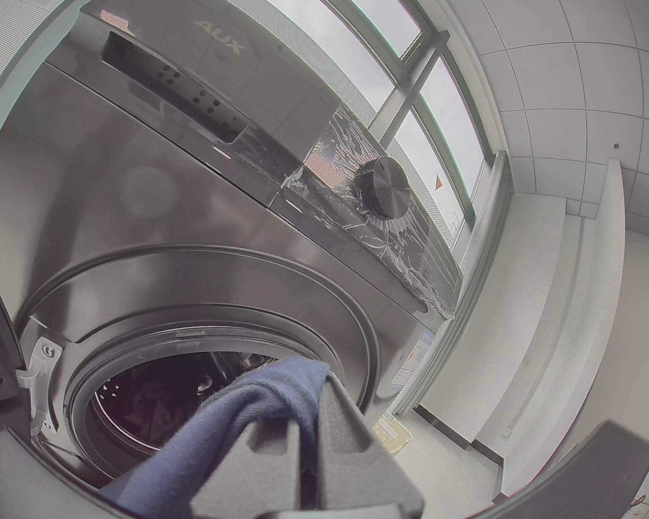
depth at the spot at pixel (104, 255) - 101 mm
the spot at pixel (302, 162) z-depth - 148 mm
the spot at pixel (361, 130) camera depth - 186 mm
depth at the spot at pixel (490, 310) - 1942 mm
